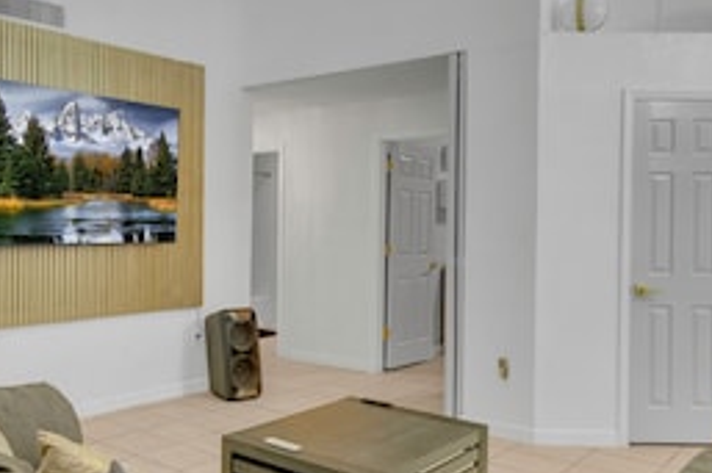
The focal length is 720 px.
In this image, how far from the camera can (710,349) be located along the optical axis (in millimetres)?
4819

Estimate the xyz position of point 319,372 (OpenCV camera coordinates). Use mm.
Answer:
(-384, 1192, 6442)

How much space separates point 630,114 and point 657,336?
4.26 ft

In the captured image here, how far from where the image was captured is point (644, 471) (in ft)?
13.9

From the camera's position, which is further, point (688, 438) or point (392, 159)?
point (392, 159)

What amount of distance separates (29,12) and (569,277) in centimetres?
356

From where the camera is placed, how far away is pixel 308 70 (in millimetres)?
5286

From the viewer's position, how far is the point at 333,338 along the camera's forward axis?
6750mm

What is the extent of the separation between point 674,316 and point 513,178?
1.20m

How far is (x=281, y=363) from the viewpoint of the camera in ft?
22.0

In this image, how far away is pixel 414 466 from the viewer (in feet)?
7.99

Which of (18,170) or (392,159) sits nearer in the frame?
(18,170)

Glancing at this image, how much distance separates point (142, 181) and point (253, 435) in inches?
99.6

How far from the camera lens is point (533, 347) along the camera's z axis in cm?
460

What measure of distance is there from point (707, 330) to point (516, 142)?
1516mm

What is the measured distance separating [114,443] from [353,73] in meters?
3.03

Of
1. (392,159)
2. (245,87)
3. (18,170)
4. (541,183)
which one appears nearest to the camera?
(18,170)

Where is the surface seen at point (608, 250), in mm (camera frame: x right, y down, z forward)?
(1352, 77, 4695)

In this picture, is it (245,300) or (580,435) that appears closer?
(580,435)

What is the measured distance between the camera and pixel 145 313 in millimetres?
4792

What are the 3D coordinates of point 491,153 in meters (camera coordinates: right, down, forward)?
(0.74, -0.51, 4.72)

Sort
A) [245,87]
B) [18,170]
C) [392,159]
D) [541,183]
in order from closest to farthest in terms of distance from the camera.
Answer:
[18,170]
[541,183]
[245,87]
[392,159]

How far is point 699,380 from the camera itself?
15.8ft
